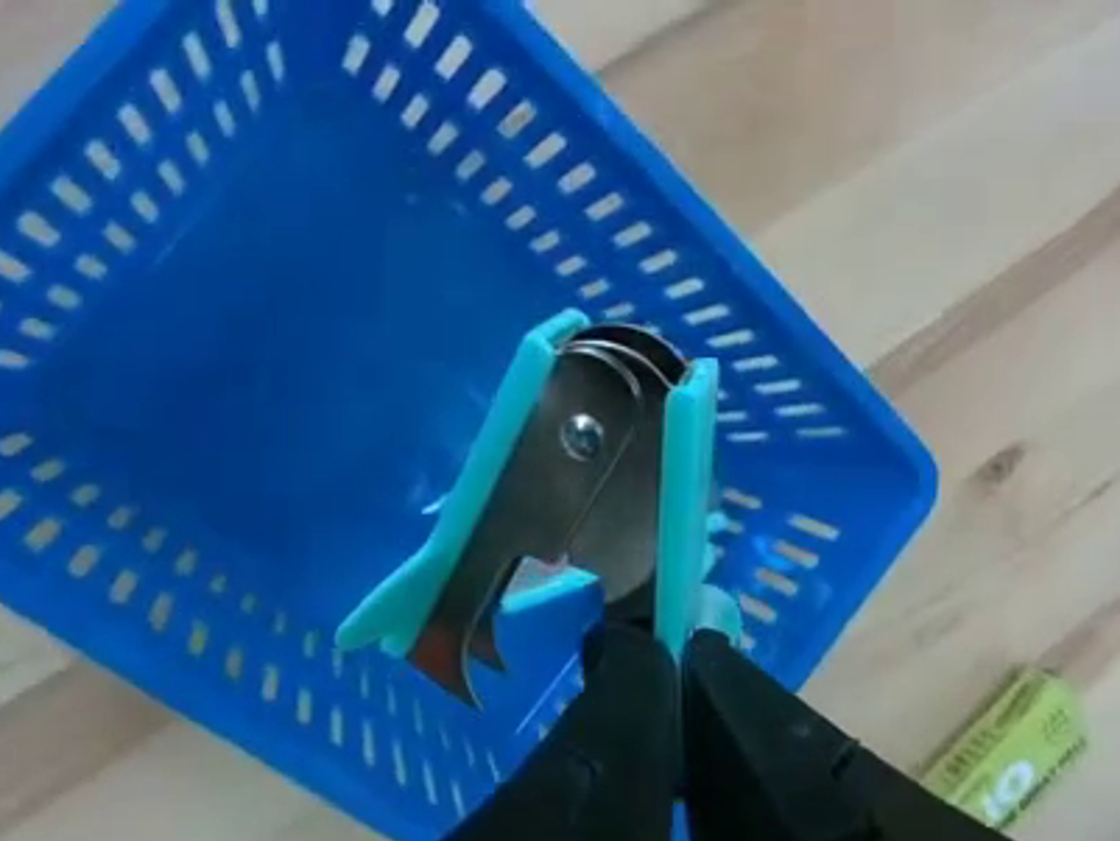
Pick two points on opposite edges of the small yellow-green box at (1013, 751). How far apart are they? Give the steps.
True size ≈ 2.8 cm
Edges: (978, 718), (1047, 783)
Size in the image = √((1047 − 978)² + (783 − 718)²) = 95 px
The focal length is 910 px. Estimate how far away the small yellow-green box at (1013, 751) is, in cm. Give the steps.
Distance = focal length × true size ÷ size in the image = 910 × 2.8 ÷ 95 = 26.8 cm
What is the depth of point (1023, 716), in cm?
28.4
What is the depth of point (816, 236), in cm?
25.3
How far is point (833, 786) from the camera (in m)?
0.068
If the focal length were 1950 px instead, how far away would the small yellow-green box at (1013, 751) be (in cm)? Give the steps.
Distance = focal length × true size ÷ size in the image = 1950 × 2.8 ÷ 95 = 57.5 cm
